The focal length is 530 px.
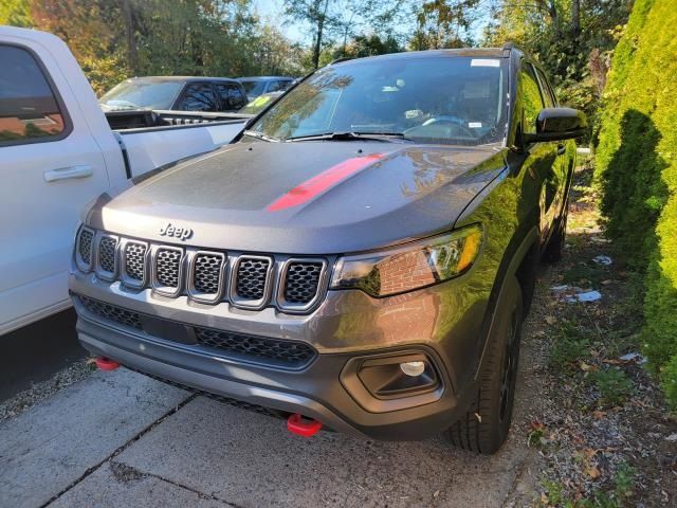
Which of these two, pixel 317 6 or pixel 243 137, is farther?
pixel 317 6

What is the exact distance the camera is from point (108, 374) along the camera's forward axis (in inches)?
129

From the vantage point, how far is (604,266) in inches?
185

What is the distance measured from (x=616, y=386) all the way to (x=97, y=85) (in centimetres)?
1462

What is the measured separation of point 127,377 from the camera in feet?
10.6

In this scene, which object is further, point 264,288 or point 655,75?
point 655,75

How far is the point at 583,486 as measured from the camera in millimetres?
2242

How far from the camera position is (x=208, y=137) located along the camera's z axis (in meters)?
4.15

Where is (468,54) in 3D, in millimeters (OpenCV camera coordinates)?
(798, -1228, 3291)

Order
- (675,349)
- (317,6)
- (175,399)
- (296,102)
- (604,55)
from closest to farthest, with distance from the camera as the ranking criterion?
(675,349), (175,399), (296,102), (604,55), (317,6)

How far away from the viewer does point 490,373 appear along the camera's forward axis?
2096 mm

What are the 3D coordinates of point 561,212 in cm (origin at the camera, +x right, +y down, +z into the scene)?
(176, -33, 421)

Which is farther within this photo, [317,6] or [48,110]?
[317,6]

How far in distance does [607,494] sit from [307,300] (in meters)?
1.52

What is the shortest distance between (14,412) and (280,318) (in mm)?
2071

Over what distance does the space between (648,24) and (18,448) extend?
572 centimetres

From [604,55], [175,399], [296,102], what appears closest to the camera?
[175,399]

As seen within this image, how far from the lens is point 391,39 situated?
957 inches

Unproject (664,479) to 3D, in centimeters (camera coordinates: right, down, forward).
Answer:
(137, 95, 224)

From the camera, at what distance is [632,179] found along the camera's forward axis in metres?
4.47

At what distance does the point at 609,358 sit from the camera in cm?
322

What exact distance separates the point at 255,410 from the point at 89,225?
113 centimetres

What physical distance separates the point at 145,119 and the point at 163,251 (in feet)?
13.0
